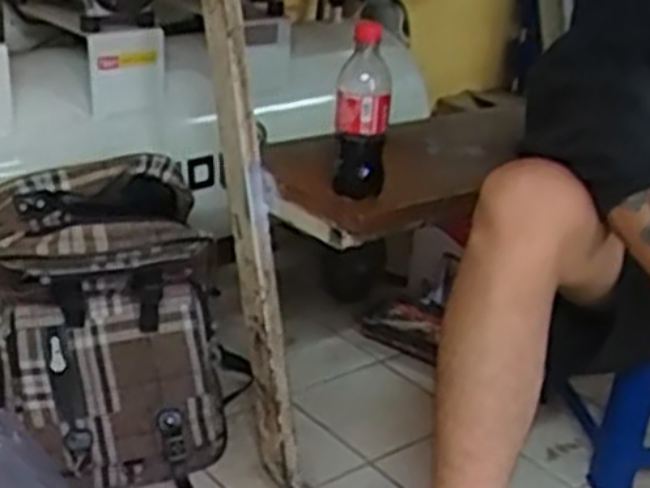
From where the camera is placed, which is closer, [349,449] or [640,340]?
[640,340]

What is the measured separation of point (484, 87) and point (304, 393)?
0.753m

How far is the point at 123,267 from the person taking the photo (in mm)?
1090

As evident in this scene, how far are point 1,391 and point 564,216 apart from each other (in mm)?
701

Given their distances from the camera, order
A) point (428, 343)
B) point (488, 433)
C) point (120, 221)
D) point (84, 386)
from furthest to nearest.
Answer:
point (428, 343)
point (84, 386)
point (120, 221)
point (488, 433)

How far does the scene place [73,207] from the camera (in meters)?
1.105

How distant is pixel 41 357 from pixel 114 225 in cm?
22.1

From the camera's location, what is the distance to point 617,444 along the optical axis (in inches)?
51.46

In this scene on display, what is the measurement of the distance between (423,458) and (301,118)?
19.17 inches

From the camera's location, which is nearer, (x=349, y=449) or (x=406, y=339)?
(x=349, y=449)

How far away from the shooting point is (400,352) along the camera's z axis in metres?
1.529

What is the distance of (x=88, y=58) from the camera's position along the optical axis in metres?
1.210

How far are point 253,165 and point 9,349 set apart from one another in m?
0.372

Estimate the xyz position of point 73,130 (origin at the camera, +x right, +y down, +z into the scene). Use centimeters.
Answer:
(-31.9, -14.5, 122.8)

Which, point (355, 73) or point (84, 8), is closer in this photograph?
point (355, 73)

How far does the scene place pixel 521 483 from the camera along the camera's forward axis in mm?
1302

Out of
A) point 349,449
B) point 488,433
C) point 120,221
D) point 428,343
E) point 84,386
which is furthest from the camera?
point 428,343

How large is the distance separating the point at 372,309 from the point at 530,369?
2.312 ft

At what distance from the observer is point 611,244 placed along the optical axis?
920mm

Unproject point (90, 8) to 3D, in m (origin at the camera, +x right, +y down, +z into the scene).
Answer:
(-0.284, -0.286, 1.175)

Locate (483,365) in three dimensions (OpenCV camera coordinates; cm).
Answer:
(14.3, 11.0, 88.6)

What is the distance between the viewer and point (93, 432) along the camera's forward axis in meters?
1.164

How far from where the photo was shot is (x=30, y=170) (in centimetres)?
115.7
